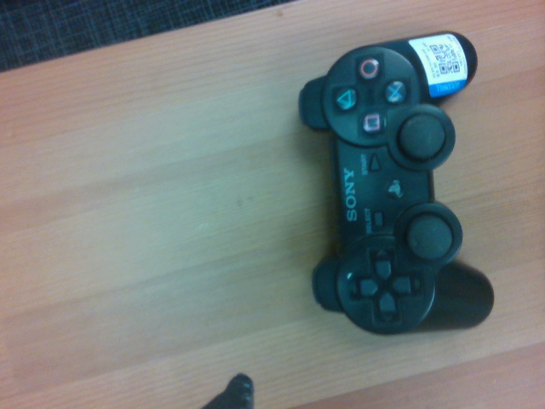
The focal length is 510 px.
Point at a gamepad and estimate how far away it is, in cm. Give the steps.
Position in the image: (394, 277)
Edge pixels: (384, 43), (406, 331)
Size in pixels = sqrt((406 - 384)^2 + (331 - 43)^2) = 289 px
True size ≈ 13.4 cm
Depth = focal length * true size / size in pixels = 510 * 13.4 / 289 = 23.6 cm
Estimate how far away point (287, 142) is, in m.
0.282
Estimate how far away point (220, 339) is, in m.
0.281
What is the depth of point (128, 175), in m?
0.279
